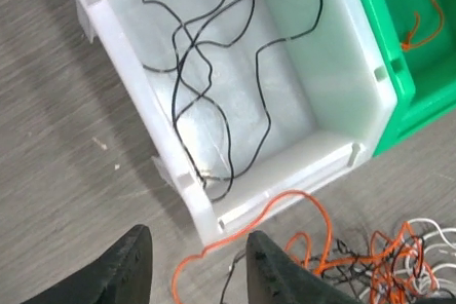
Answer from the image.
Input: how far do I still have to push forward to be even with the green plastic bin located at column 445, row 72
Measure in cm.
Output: 15.9 cm
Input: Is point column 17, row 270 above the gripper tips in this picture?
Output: no
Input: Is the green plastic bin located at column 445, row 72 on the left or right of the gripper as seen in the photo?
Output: right
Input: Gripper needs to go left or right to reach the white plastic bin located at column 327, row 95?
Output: right
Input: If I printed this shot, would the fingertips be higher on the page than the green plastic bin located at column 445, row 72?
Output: no
